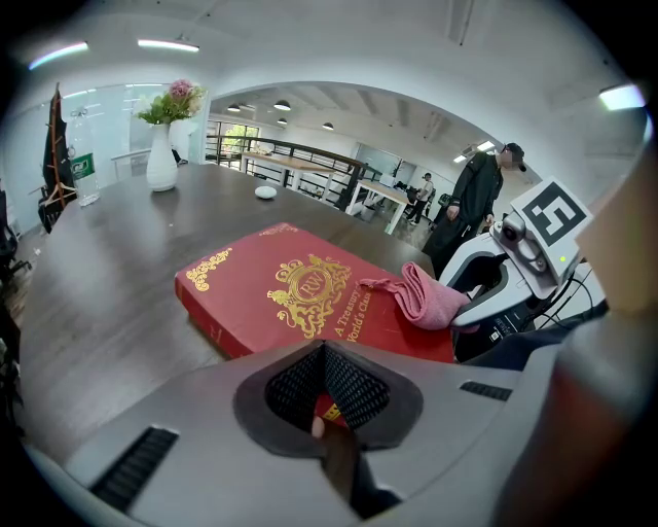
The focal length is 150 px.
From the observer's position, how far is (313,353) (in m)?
0.094

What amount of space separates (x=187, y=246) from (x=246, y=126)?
5823 mm

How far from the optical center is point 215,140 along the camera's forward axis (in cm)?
322.2

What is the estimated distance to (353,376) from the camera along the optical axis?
0.068 metres

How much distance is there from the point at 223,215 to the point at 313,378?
1.151 ft

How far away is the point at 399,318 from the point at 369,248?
0.753 feet

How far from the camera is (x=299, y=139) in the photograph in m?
4.326

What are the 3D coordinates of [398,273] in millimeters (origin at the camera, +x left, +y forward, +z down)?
(-152, 308, 23)

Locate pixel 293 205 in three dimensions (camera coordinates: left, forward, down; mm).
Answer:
(98, 445, -172)

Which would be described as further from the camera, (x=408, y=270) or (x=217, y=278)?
(x=408, y=270)

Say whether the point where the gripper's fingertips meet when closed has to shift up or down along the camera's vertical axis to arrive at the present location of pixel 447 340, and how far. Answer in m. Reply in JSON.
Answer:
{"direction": "down", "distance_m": 0.032}

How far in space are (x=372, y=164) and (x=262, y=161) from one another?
12.941 ft

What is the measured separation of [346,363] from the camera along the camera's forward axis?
0.074 meters

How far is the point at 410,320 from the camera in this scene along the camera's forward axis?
4.90 inches

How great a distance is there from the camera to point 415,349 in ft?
0.401

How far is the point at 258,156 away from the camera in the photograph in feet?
5.407

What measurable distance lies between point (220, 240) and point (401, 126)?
5963 millimetres

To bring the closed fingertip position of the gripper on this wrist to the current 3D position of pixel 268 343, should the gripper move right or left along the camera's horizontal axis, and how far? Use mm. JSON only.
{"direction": "left", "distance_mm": 48}

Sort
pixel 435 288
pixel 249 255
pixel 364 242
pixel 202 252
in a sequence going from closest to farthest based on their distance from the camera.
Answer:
pixel 435 288
pixel 249 255
pixel 202 252
pixel 364 242

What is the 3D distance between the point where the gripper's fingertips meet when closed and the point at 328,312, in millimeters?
27

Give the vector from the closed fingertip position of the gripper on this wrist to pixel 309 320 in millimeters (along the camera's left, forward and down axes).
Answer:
(21, 13, -6)

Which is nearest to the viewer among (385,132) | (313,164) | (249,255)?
(249,255)

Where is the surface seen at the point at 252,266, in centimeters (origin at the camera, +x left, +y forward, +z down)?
(7.3, 14.6, 0.4)

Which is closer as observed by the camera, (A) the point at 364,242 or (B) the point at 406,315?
(B) the point at 406,315

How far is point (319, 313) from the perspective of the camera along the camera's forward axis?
13.1 centimetres

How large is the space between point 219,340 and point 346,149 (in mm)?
5557

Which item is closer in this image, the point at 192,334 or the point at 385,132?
the point at 192,334
